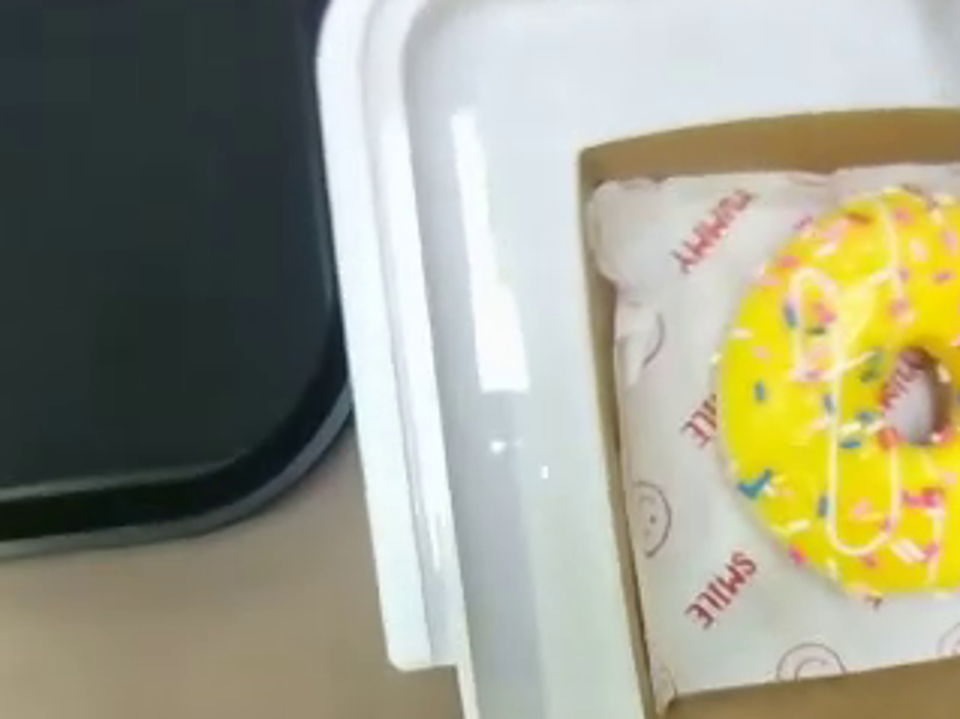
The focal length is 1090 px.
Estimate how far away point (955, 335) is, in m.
0.231
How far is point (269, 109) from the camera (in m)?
0.256
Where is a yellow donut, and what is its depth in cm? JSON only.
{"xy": [904, 272], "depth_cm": 22.7}
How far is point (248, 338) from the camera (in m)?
0.262
